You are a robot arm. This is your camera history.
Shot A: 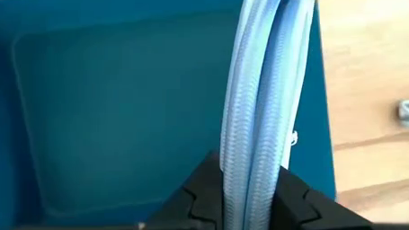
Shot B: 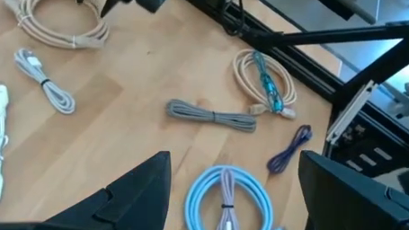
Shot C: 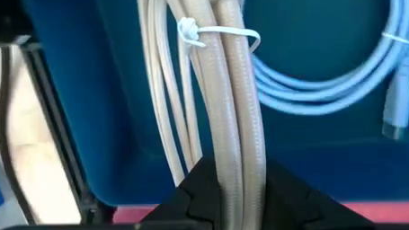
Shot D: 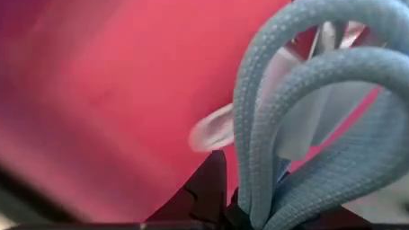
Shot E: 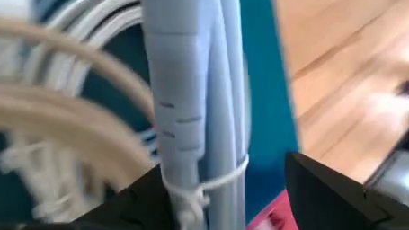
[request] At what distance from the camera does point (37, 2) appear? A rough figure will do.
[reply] 14 cm
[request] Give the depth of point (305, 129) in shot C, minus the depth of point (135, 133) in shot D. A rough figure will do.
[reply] 4 cm
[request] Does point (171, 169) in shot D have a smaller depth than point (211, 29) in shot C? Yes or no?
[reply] No
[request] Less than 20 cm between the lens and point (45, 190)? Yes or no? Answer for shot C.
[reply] No
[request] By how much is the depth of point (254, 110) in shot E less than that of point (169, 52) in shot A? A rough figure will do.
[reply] 7 cm
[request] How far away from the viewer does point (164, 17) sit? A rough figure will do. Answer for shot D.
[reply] 18 cm
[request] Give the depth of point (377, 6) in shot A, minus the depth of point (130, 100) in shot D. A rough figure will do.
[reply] 7 cm
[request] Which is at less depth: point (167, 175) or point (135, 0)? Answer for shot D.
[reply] Point (135, 0)
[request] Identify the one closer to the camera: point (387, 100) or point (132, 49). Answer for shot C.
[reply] Point (387, 100)
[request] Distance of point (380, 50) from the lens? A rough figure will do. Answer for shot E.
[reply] 40 cm
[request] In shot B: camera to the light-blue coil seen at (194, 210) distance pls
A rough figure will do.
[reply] 40 cm
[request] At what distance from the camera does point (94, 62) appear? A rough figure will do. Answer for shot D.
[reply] 19 cm
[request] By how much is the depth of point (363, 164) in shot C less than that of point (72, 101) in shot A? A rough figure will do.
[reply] 6 cm
